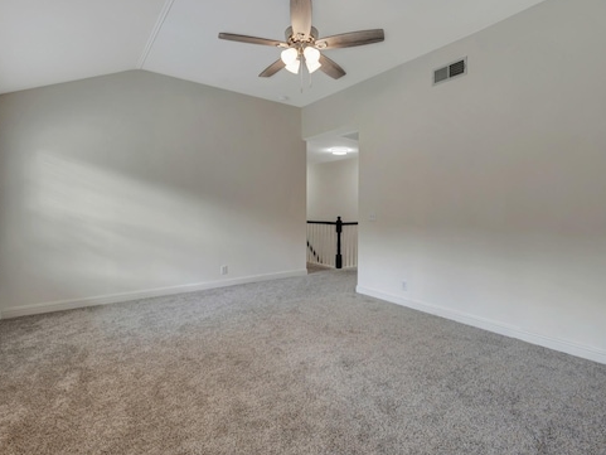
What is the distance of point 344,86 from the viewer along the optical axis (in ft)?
15.6

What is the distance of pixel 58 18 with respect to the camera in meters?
2.59

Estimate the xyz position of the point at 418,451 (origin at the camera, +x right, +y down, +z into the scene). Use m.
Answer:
(0.58, 1.12, 1.72)

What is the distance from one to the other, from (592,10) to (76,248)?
223 inches

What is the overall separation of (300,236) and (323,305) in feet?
6.32

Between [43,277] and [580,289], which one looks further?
[43,277]

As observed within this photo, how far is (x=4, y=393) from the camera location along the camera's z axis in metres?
2.31

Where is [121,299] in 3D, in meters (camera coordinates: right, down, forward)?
(-2.36, 0.92, 4.41)

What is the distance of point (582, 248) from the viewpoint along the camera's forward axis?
106 inches

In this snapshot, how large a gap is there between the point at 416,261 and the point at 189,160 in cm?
340

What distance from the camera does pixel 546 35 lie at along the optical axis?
276 cm

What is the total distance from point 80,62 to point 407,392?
14.6 ft

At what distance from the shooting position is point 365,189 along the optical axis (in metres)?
4.58

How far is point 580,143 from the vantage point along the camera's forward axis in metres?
2.63

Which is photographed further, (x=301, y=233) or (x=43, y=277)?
(x=301, y=233)

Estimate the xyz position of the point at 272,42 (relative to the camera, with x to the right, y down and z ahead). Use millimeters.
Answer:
(-234, -1455, 2534)

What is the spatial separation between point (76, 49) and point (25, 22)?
78cm

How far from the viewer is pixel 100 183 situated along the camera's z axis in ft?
13.8

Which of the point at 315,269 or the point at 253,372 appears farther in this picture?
the point at 315,269

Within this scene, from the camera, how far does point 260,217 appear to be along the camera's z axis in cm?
546

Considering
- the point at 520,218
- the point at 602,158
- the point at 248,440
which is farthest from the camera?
the point at 520,218

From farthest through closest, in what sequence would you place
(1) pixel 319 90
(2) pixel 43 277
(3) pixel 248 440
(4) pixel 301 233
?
(4) pixel 301 233, (1) pixel 319 90, (2) pixel 43 277, (3) pixel 248 440

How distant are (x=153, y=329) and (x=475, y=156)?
3.73 meters
